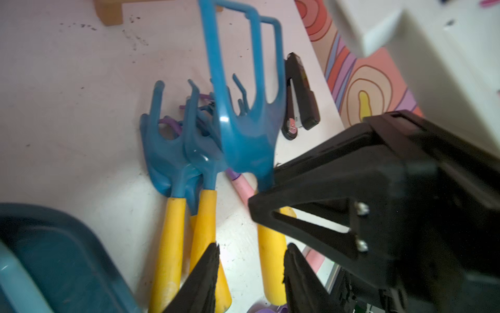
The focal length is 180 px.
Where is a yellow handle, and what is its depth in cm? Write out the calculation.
Position in the image: (169, 261)
Endpoints: (158, 254), (182, 258)
Apparent size = sqrt((182 - 158)^2 + (258 - 254)^2) = 24 px
True size ≈ 2.2 cm
Distance from the camera = focal length * true size / apparent size = 180 * 2.2 / 24 = 16.5 cm
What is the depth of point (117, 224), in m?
0.161
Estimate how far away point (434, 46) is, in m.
0.064
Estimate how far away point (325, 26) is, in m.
0.481
